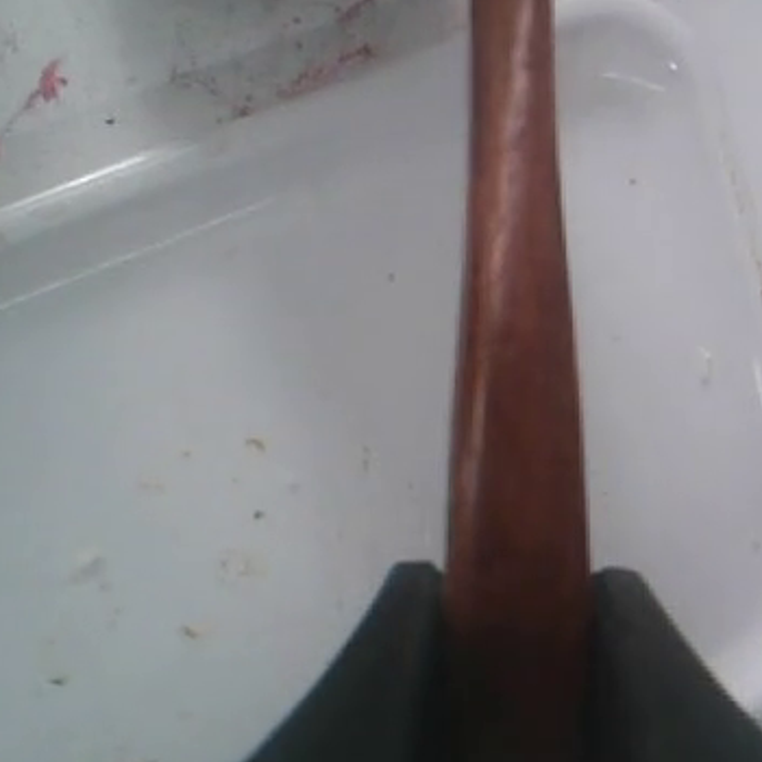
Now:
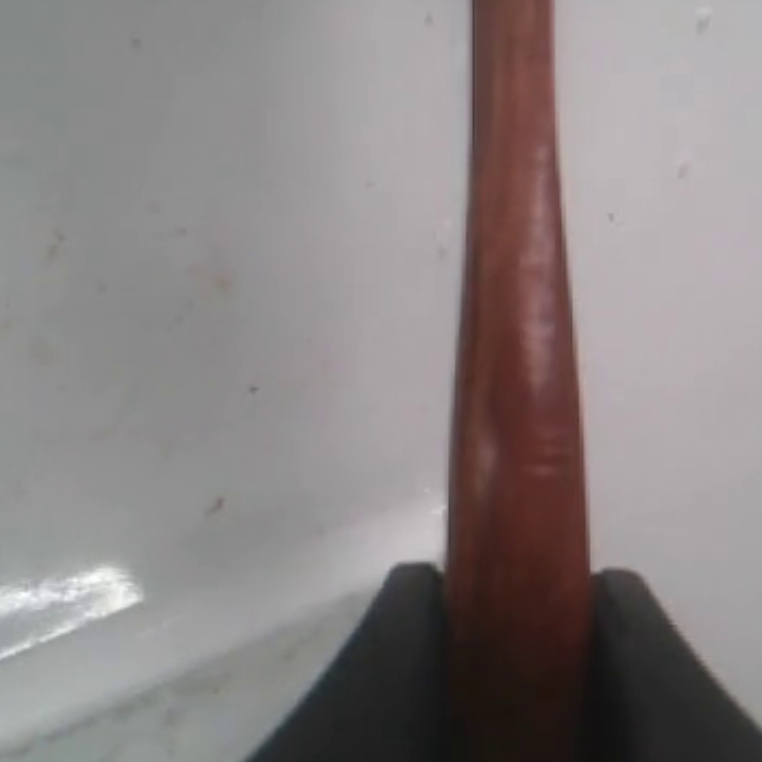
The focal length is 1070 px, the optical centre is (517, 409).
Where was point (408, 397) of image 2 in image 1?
[693, 514]
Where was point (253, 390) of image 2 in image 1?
hidden
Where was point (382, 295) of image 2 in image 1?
[640, 423]
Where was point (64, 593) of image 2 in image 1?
hidden
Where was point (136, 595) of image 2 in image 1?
hidden
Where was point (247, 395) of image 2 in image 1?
hidden
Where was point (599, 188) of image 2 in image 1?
out of view
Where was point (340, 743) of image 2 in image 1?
on the gripper
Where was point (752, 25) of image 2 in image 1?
out of view
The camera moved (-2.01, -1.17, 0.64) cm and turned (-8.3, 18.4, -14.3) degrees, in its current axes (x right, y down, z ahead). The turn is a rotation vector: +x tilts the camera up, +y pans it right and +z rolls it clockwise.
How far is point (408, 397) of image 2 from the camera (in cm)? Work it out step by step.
In image 1: (693, 514)
Lens distortion: small
With the camera's turn undone = (693, 514) rotated by (8.3, -18.4, 14.3) degrees = (337, 356)
Parallax in x = 337 - 408 = -71 px
Pixels from centre = 337 - 517 = -180 px
Depth = (focal length * move right - pixels from centre * move ahead) / parallax = (1070 * (-2.01) - (-180) * 0.64) / (-71) = (-2150.7 - (-115.2)) / (-71) = -2035.5 / (-71) = 28.7 cm
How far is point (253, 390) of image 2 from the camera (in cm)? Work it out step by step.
In image 1: hidden, so can't triangulate
Depth by eye ~ 25.7 cm
